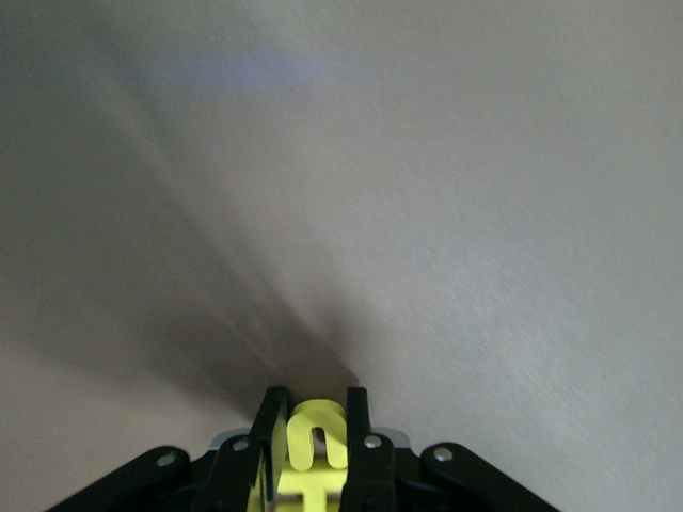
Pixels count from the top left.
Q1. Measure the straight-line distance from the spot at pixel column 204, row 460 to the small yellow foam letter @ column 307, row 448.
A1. 46 millimetres

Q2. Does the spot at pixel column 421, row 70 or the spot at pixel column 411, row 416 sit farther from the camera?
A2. The spot at pixel column 411, row 416

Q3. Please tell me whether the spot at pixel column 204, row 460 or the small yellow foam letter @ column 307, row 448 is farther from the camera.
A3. The small yellow foam letter @ column 307, row 448

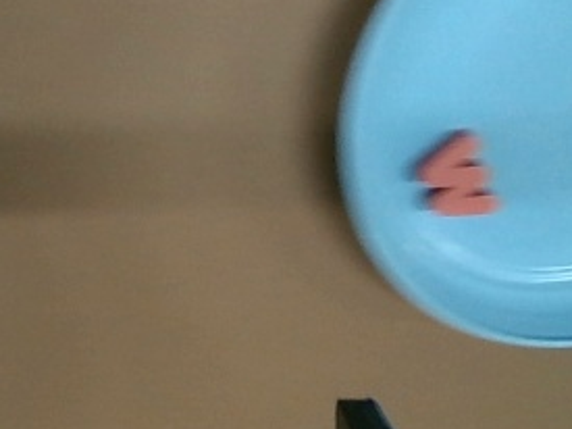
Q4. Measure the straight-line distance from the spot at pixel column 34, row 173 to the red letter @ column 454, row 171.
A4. 158 millimetres

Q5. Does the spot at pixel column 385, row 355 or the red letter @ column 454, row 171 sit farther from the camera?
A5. The spot at pixel column 385, row 355

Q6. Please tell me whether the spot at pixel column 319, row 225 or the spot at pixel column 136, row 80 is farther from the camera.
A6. The spot at pixel column 319, row 225

